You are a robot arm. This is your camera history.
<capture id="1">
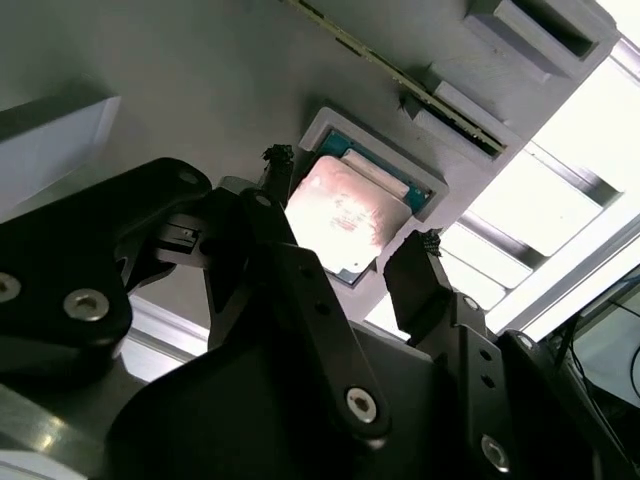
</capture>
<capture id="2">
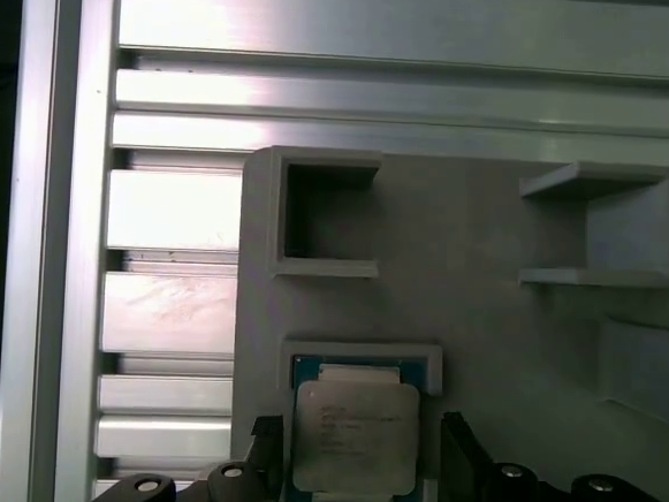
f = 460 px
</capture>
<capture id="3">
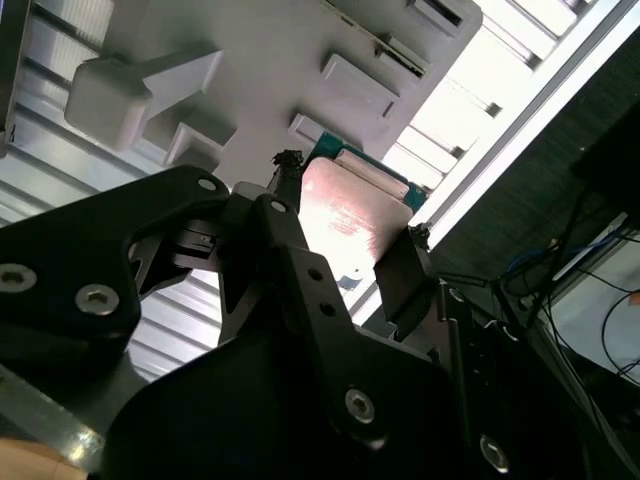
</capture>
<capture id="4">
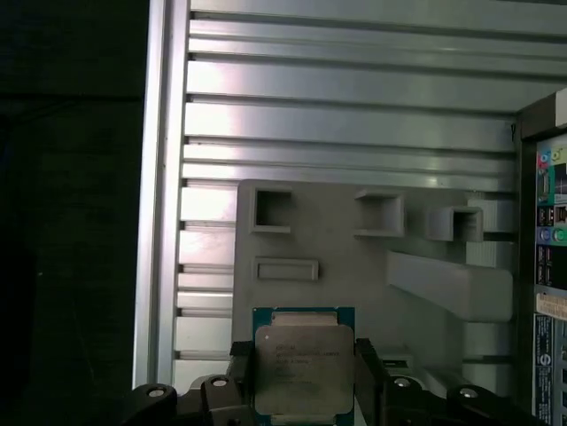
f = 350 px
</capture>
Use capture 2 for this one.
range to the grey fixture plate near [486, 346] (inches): 6.9
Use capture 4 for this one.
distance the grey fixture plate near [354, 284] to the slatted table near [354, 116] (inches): 6.3
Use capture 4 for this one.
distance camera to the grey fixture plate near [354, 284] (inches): 12.8
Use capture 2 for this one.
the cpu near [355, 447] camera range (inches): 6.2
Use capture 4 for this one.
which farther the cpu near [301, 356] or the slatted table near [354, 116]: slatted table
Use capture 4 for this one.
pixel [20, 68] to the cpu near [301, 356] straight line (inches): 56.2
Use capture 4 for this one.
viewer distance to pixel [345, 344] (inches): 5.9
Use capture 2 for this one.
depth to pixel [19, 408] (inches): 6.8
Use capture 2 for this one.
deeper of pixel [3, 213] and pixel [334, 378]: pixel [3, 213]
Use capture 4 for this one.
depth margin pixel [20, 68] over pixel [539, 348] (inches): 32.3
